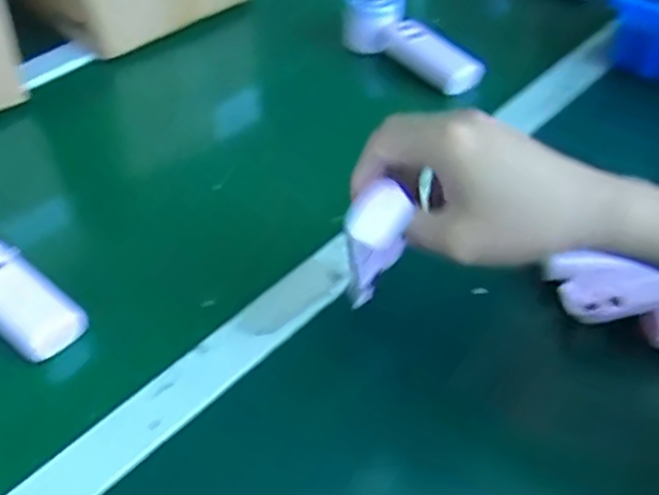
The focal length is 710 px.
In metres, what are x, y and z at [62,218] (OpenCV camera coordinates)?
(-0.306, -0.034, 0.801)

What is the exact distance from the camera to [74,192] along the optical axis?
2.712 feet

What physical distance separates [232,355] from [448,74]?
38.1cm

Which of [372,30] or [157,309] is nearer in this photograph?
[372,30]

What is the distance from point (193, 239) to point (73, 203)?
0.193 metres

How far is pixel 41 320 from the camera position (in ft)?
1.578

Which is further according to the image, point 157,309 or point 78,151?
point 157,309

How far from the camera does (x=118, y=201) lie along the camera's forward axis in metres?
0.887

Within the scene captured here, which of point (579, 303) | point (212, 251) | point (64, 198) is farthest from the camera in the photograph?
point (212, 251)

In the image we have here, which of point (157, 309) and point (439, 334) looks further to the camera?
point (157, 309)

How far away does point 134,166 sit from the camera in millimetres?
881

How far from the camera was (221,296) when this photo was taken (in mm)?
1027

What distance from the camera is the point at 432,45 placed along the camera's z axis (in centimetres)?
70.2

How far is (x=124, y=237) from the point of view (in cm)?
90.0

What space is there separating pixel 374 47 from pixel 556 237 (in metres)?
0.434

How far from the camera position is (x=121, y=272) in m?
0.899

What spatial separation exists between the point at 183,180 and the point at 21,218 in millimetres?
238

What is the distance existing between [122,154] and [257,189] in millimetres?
207

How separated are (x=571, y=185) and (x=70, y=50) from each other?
23.71 inches

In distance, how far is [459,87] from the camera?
715 mm

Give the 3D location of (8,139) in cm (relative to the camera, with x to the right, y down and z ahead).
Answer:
(-33.1, -11.1, 71.6)

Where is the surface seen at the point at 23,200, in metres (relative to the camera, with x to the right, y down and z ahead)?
(-0.332, -0.050, 0.754)

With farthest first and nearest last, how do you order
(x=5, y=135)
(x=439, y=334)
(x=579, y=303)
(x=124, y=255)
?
(x=124, y=255), (x=5, y=135), (x=439, y=334), (x=579, y=303)
